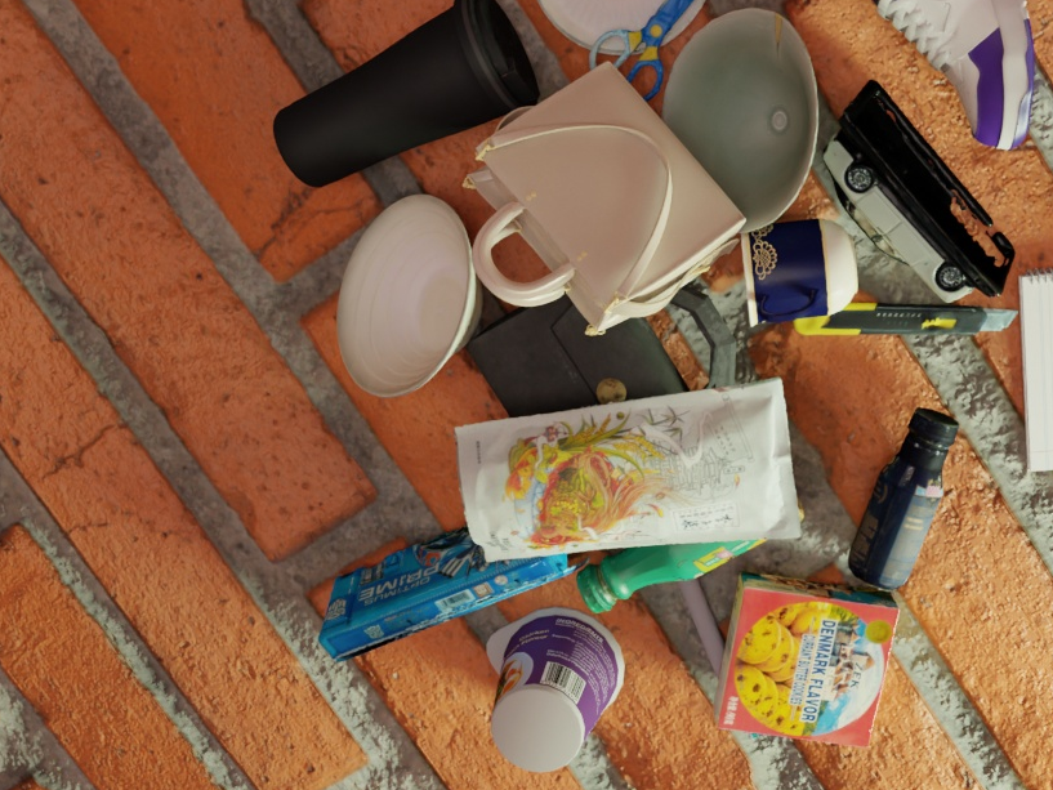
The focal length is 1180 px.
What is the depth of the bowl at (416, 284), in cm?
102.1
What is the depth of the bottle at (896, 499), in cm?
102.7
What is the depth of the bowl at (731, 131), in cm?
95.7
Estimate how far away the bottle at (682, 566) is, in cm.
105.4
